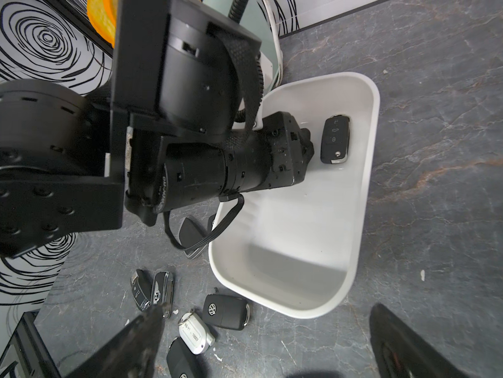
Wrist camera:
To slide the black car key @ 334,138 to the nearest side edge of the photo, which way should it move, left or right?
right
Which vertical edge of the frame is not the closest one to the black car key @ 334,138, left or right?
left
